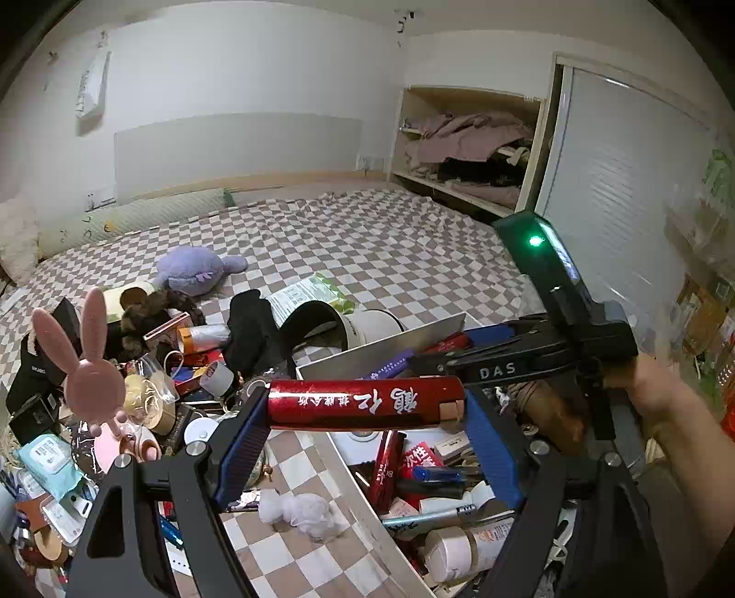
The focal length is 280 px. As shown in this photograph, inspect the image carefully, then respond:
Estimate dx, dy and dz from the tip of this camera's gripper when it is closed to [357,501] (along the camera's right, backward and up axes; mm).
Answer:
(-7, -82, -130)

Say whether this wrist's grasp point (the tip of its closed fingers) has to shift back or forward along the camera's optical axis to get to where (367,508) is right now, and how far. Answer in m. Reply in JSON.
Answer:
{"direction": "forward", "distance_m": 0.056}

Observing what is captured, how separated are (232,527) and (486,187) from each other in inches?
55.04

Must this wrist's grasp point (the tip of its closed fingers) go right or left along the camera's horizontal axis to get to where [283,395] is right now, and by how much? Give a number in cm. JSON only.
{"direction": "left", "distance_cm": 3.2}

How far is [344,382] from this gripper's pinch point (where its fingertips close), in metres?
0.021

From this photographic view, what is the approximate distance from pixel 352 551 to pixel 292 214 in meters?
0.974

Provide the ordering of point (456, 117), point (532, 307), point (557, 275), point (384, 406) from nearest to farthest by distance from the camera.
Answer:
1. point (384, 406)
2. point (557, 275)
3. point (532, 307)
4. point (456, 117)

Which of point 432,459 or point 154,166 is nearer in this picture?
point 432,459

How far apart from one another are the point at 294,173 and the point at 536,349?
132.5cm

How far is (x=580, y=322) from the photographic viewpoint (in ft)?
0.413

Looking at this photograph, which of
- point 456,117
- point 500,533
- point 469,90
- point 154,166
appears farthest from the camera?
point 456,117

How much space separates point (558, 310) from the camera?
0.136m

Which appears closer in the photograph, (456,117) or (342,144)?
(456,117)

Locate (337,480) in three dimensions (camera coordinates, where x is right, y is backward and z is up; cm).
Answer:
(-2.9, -26.7, -17.7)

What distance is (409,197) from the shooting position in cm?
125.3

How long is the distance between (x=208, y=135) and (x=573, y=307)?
1.270m

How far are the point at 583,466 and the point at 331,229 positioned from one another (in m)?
0.904

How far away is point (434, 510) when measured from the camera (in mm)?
189

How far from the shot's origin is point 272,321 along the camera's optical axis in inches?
17.01

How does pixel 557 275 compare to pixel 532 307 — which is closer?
pixel 557 275

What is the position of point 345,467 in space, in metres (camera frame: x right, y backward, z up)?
(-0.016, -0.209, -0.125)

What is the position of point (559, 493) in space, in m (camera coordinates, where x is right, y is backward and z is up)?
(0.051, -0.049, -0.046)

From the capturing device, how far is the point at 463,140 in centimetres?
101.4

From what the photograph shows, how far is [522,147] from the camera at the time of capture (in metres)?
0.836

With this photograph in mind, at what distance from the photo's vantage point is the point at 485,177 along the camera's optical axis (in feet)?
3.736

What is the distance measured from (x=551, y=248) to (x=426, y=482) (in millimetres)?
205

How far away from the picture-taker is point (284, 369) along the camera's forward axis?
1.167 feet
